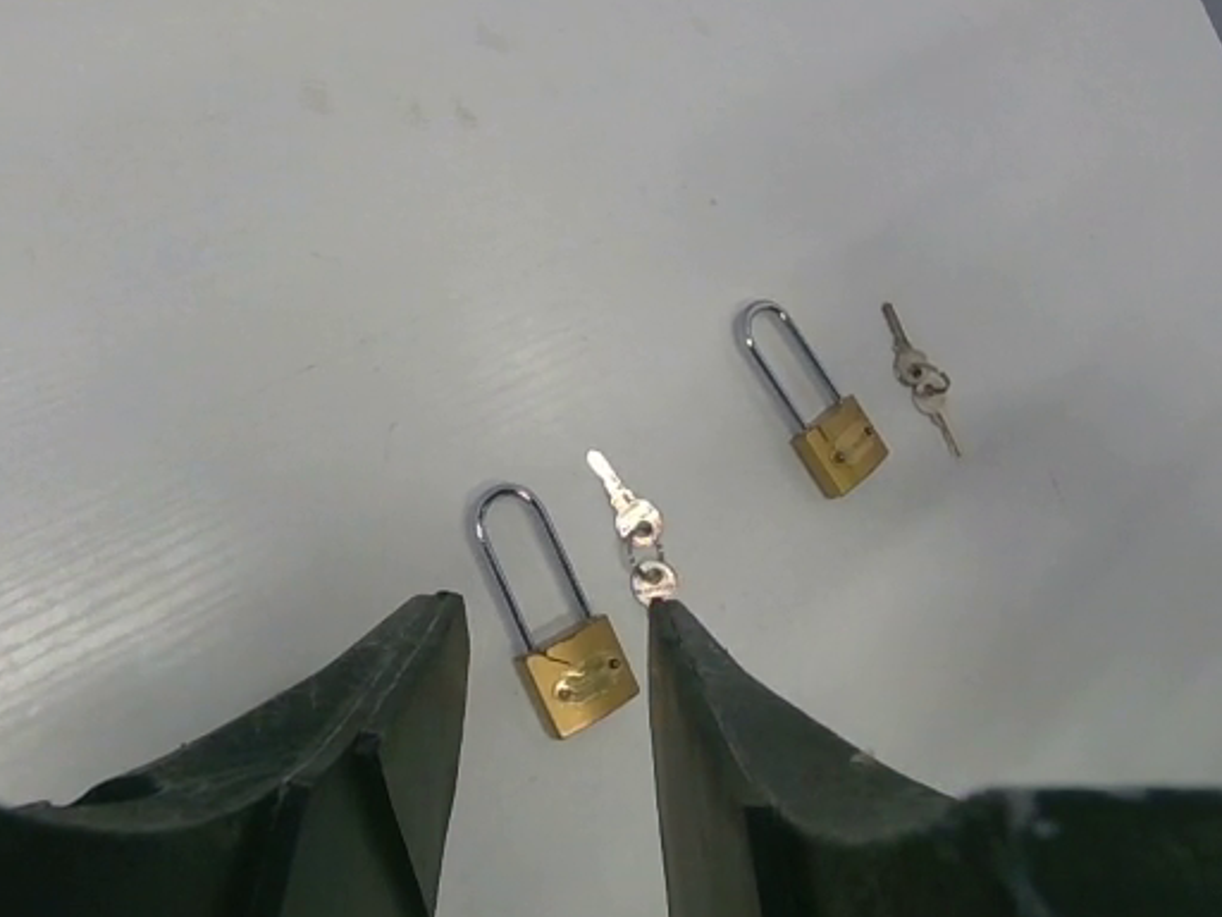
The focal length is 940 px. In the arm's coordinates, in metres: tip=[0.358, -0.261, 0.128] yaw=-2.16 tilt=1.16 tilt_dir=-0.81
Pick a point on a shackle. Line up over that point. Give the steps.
Shackle: at (521, 493)
Where the gripper would land: (371, 652)
Gap right in the image: about 0.042 m
Gap up in the image: about 0.049 m
Image right, in the arm's axes = (cos(yaw), sin(yaw)) = (cos(-2.16), sin(-2.16)) = (-0.556, -0.831)
Image up, in the arm's axes = (-sin(yaw), cos(yaw)) = (0.831, -0.556)
Move = gap right * image right + gap up * image up = 0.042 * (-0.556, -0.831) + 0.049 * (0.831, -0.556) = (0.017, -0.062) m
Goal = tip + move = (0.358, -0.261) + (0.017, -0.062) = (0.375, -0.323) m
Distance to move = sqrt(0.017^2 + (-0.062)^2) = 0.064 m
Lined up to begin with (within 0.02 m)? 0.064 >= 0.02, so no
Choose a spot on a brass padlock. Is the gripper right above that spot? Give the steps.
Brass padlock: at (841, 445)
Where the gripper would land: (371, 652)
Gap right in the image: about 0.159 m
Gap up in the image: about 0.077 m
Image right, in the arm's axes = (cos(yaw), sin(yaw)) = (cos(-2.16), sin(-2.16)) = (-0.556, -0.831)
Image up, in the arm's axes = (-sin(yaw), cos(yaw)) = (0.831, -0.556)
Move = gap right * image right + gap up * image up = 0.159 * (-0.556, -0.831) + 0.077 * (0.831, -0.556) = (-0.024, -0.175) m
Goal = tip + move = (0.358, -0.261) + (-0.024, -0.175) = (0.334, -0.436) m
Distance to move = sqrt((-0.024)^2 + (-0.175)^2) = 0.177 m
Lined up (within 0.02 m)? 0.177 >= 0.02, so no
